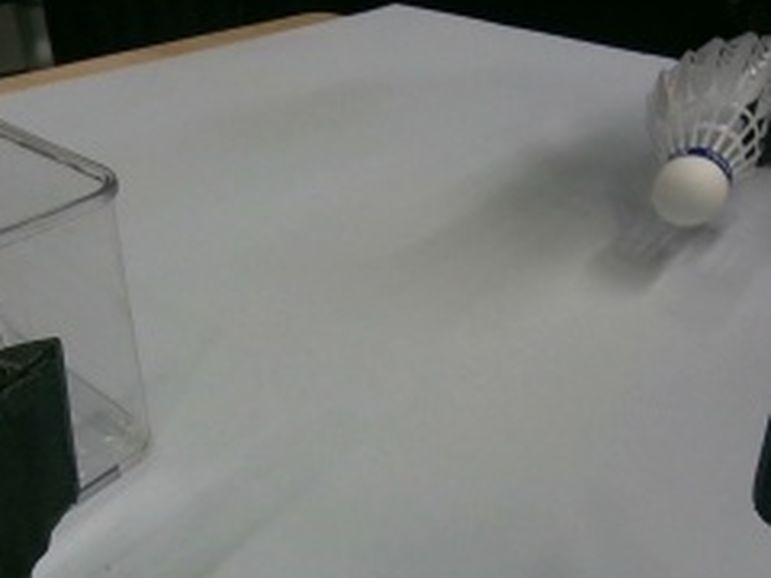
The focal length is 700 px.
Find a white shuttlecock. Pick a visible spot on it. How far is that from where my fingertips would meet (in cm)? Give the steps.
Where the fingertips would meet: at (409, 390), depth ≈ 11.4 cm
White shuttlecock: at (711, 97), depth ≈ 26.9 cm
Ahead = object depth − fingertip depth = 26.9 − 11.4 = 15.5 cm
Right of the fingertips ≈ 13.1 cm
Down from the fingertips ≈ -10.3 cm
Total distance = √(ahead² + right² + down²) = √(15.5² + 13.1² + (-10.3)²) = 22.8 cm
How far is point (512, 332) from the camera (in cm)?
24.6
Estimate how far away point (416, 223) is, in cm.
31.0
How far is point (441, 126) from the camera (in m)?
0.413
